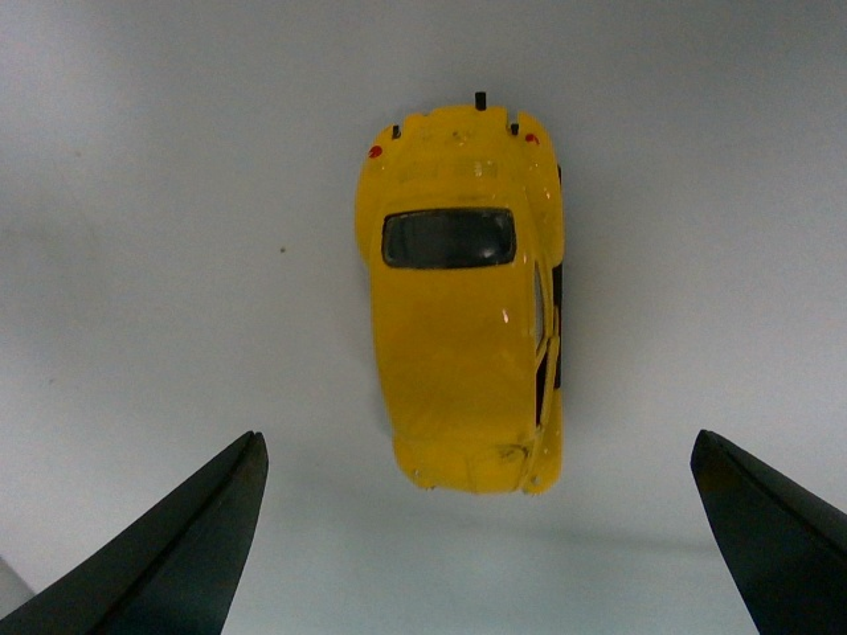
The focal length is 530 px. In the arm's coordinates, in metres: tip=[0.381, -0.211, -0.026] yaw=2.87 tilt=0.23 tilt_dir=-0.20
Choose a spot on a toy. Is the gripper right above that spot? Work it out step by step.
Toy: at (459, 224)
Where the gripper would land: (475, 408)
Offset right in the picture ≈ -0.007 m
Offset up in the picture ≈ 0.035 m
Picture right, in the arm's axes = (cos(yaw), sin(yaw)) = (cos(2.87), sin(2.87)) = (-0.963, 0.268)
Picture up, in the arm's axes = (-sin(yaw), cos(yaw)) = (-0.268, -0.963)
Move = offset right × picture right + offset up × picture up = -0.007 × (-0.963, 0.268) + 0.035 × (-0.268, -0.963) = (-0.003, -0.036) m
Goal = tip + move = (0.381, -0.211) + (-0.003, -0.036) = (0.378, -0.247) m
Distance to move = √((-0.003)² + (-0.036)²) = 0.036 m
Lined up (within 0.02 m)? 0.036 ≥ 0.02, so no
